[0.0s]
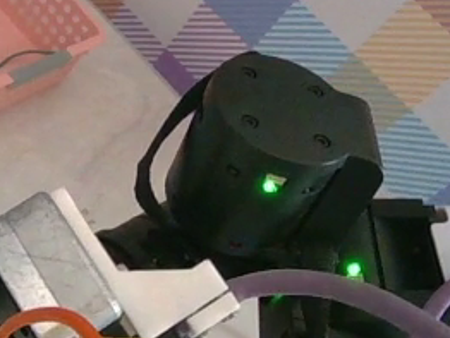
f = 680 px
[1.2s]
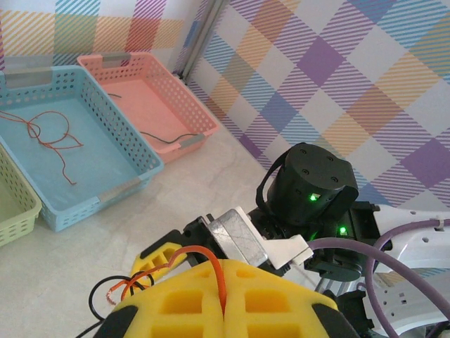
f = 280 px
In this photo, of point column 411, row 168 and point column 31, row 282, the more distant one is point column 411, row 168.
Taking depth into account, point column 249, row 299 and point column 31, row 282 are 0.440 metres apart.
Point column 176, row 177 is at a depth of 0.630 metres.
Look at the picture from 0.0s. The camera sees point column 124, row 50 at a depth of 0.809 metres.
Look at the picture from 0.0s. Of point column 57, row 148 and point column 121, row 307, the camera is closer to point column 121, row 307.
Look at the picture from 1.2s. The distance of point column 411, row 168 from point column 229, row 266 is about 0.717 metres.
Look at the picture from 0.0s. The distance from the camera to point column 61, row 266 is 0.182 metres.
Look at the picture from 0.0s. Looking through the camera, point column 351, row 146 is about 0.252 metres away.
